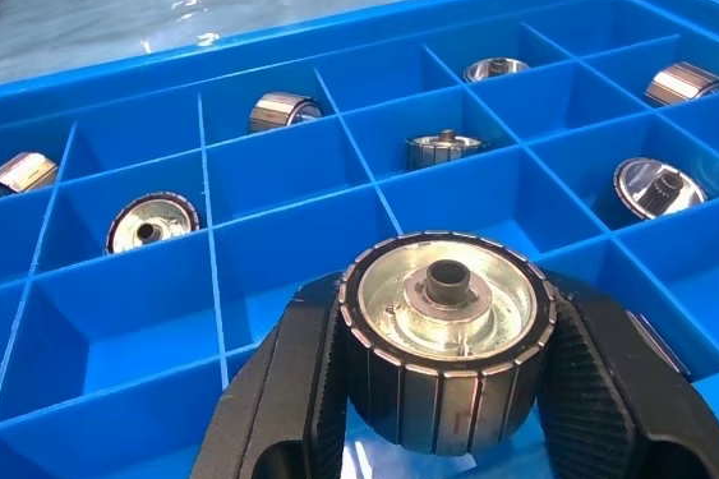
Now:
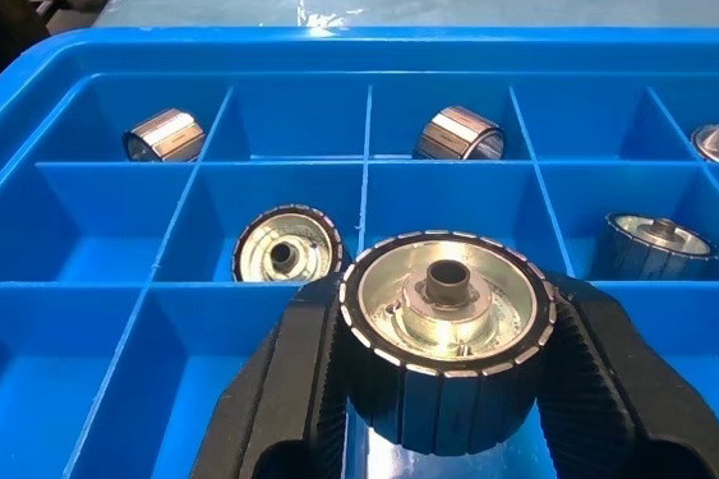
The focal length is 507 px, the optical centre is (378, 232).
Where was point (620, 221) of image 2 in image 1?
[417, 140]
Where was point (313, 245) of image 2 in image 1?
[175, 222]
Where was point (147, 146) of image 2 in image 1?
[4, 187]
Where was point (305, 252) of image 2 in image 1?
[167, 227]
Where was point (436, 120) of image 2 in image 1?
[259, 105]
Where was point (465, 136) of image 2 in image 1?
[284, 109]
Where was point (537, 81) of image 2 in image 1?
[331, 57]
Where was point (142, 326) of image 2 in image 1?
[33, 311]
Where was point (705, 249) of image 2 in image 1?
[477, 143]
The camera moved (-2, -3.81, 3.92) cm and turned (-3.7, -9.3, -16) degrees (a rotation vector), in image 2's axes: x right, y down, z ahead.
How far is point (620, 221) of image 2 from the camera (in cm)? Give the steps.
Match in image 1: (417, 140)
Lens distortion: small
Without the rotation = (417, 140) rotated by (3.7, 9.3, 16) degrees = (532, 130)
Disparity in y = 130 - 221 = -91 px
Pixels from centre = 130 - 232 = -102 px
Depth = (focal length * move down - pixels from centre * move ahead) / disparity = (507 * (-3.81) - (-102) * 3.92) / (-91) = (-1931.67 - (-399.84)) / (-91) = -1531.83 / (-91) = 16.8 cm
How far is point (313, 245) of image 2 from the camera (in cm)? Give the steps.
Match in image 1: (175, 222)
Lens distortion: small
Without the rotation = (175, 222) rotated by (3.7, 9.3, 16) degrees = (278, 149)
Disparity in y = 149 - 245 = -96 px
Pixels from centre = 149 - 232 = -83 px
Depth = (focal length * move down - pixels from centre * move ahead) / disparity = (507 * (-3.81) - (-83) * 3.92) / (-96) = (-1931.67 - (-325.36)) / (-96) = -1606.31 / (-96) = 16.7 cm
